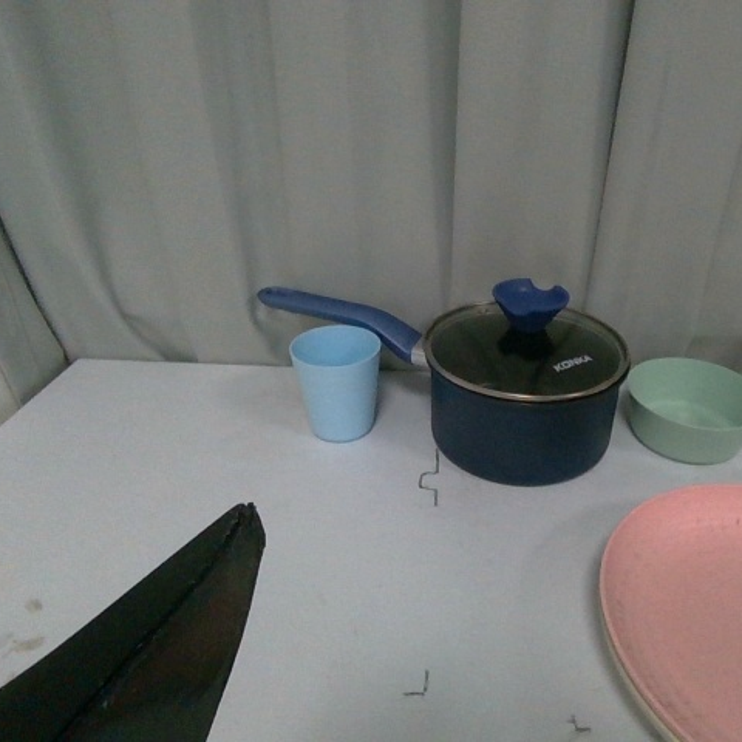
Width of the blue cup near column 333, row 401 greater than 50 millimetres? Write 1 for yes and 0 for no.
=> 1
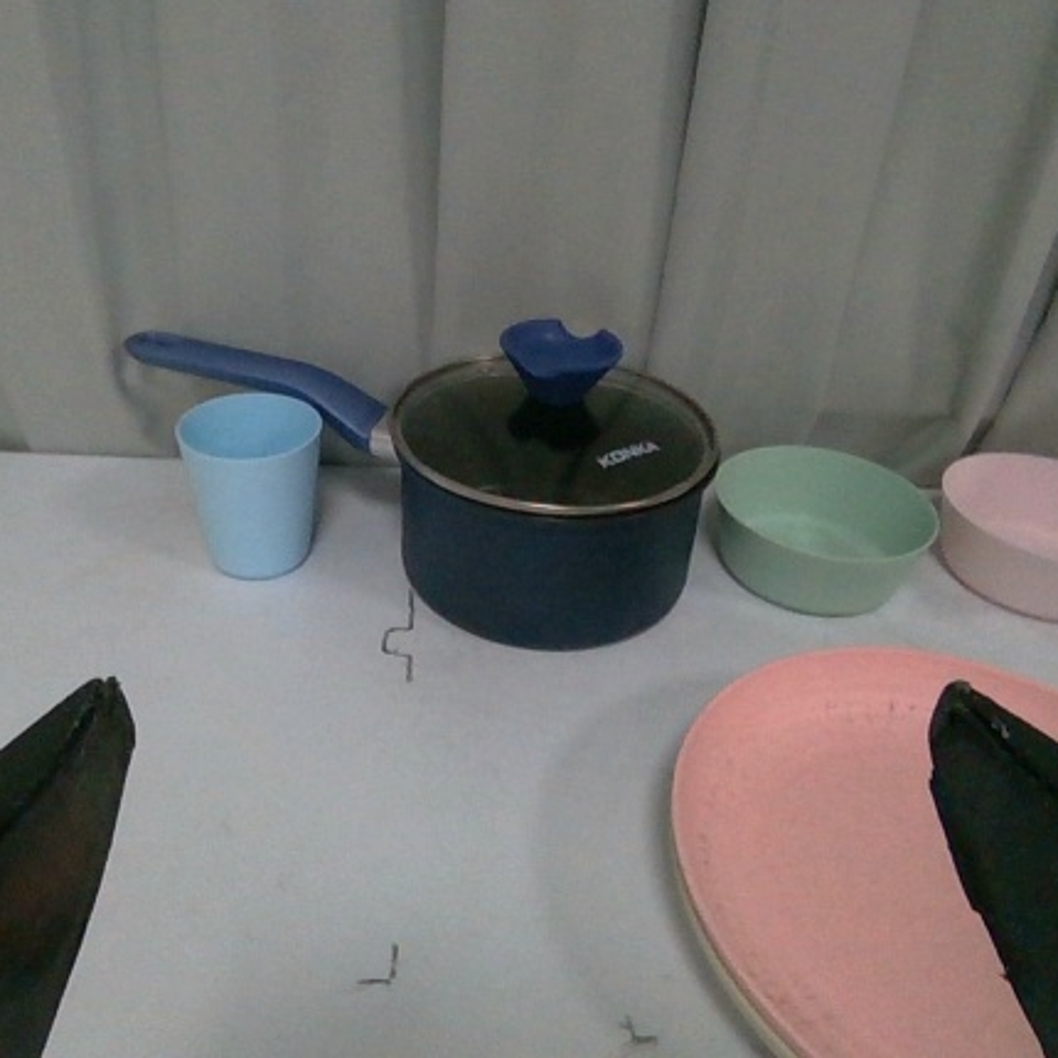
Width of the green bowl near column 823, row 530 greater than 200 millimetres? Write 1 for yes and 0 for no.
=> 0
